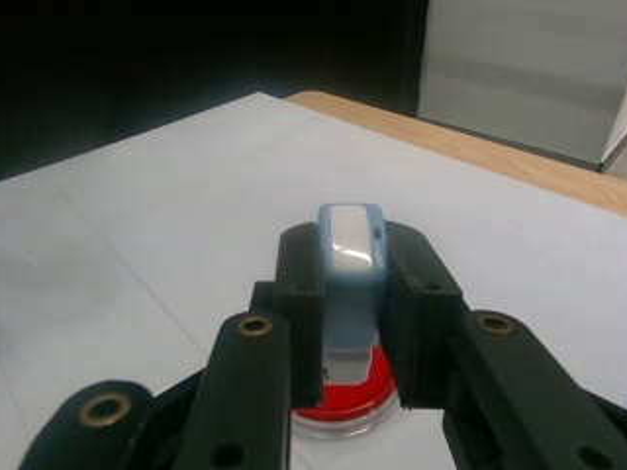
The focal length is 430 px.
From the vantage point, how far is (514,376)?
0.193 ft

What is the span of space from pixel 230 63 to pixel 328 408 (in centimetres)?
65.5

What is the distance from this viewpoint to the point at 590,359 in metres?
0.224

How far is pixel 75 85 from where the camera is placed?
0.506 metres

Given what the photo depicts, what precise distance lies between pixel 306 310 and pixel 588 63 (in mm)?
1647

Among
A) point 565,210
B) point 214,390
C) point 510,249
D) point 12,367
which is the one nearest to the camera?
point 214,390

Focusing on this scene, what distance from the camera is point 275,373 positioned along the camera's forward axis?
0.060m

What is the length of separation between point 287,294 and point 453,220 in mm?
284

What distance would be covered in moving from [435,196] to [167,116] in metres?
0.431

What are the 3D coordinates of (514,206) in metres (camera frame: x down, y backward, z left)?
(-0.023, -0.342, -0.161)

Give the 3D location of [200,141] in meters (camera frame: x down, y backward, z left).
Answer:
(-0.105, -0.481, 0.128)

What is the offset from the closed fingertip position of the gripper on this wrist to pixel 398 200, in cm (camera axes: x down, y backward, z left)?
(-3.7, -24.8, -6.4)

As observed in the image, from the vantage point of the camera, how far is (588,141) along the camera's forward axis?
147.1 centimetres

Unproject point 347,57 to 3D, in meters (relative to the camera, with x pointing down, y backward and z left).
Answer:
(-0.480, -1.151, -0.093)

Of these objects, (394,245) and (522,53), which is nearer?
(394,245)

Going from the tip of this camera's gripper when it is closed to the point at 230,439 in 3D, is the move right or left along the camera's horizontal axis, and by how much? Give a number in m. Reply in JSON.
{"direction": "left", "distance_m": 0.018}

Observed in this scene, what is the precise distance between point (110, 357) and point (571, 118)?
164.6 centimetres

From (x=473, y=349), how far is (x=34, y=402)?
0.816 feet

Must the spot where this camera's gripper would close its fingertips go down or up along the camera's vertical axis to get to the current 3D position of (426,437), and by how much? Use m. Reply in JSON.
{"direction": "down", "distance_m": 0.086}

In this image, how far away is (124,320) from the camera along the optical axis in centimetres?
27.1

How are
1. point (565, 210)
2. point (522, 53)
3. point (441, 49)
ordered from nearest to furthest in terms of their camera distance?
point (565, 210), point (522, 53), point (441, 49)

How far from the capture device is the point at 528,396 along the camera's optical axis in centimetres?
5.5

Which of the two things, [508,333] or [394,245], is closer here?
[508,333]

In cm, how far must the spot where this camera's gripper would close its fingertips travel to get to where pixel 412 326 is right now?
3.9

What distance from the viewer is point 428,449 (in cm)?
19.3

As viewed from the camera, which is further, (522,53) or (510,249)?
(522,53)

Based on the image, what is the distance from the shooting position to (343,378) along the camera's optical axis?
0.359 ft
